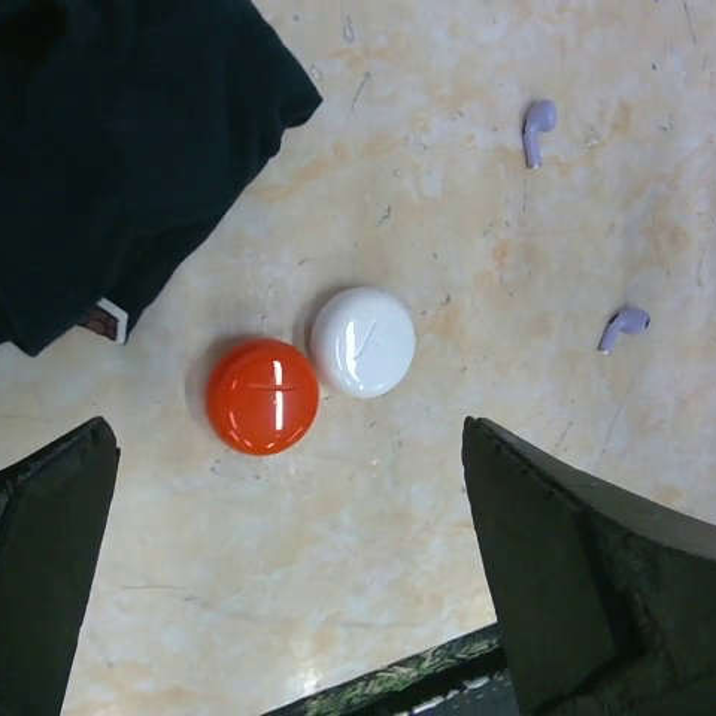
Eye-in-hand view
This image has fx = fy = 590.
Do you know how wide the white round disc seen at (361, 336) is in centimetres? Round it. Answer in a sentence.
A grasp on the white round disc seen at (361, 336) requires a jaw opening of about 5 centimeters.
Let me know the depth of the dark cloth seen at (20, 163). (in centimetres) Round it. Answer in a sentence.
Along the camera's viewing axis, the dark cloth seen at (20, 163) is 18 centimeters out.
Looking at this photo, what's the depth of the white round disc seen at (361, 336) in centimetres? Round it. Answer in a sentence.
The photo places the white round disc seen at (361, 336) at a depth of 25 centimeters.
